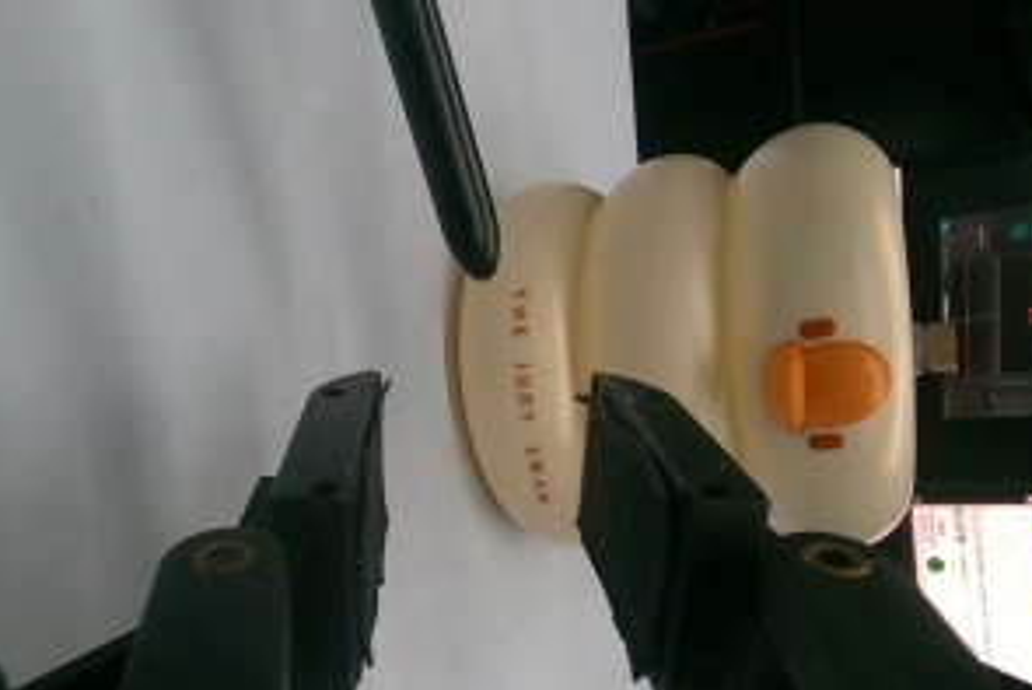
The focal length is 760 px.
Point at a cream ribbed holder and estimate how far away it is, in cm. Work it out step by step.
Position in the image: (683, 334)
Edges: (459, 335), (910, 330)
Size in the image = sqrt((910 - 459)**2 + (335 - 330)**2) = 451 px
Actual size ~ 9.3 cm
Depth = focal length * actual size / size in the image = 760 * 9.3 / 451 = 15.7 cm
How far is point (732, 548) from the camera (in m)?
0.074
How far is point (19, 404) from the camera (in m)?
0.091
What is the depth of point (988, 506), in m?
1.950
